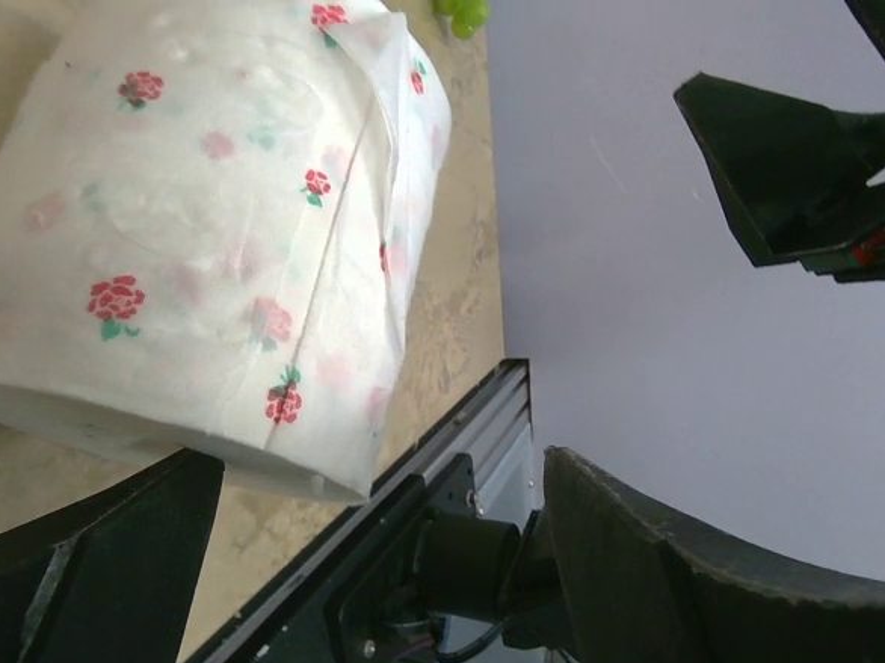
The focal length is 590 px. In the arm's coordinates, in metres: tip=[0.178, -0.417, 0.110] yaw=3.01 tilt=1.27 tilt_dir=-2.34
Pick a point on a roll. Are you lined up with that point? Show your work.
Roll: pixel (207, 242)
Going straight down, the gripper lands at: (112, 445)
Error right in the picture ≈ -0.048 m, ignoring height (the point only appears right of the landing spot because of the viewpoint)
Error up in the picture ≈ 0.046 m
Picture right, in the arm's axes = (cos(yaw), sin(yaw)) = (cos(3.01), sin(3.01)) = (-0.991, 0.131)
Picture up, in the arm's axes = (-sin(yaw), cos(yaw)) = (-0.131, -0.991)
Move = error right × picture right + error up × picture up = -0.048 × (-0.991, 0.131) + 0.046 × (-0.131, -0.991) = (0.042, -0.052) m
Goal = tip + move = (0.178, -0.417) + (0.042, -0.052) = (0.220, -0.469) m
Length of the move = √(0.042² + (-0.052)²) = 0.067 m
Lined up (within 0.02 m)? 0.067 ≥ 0.02, so no
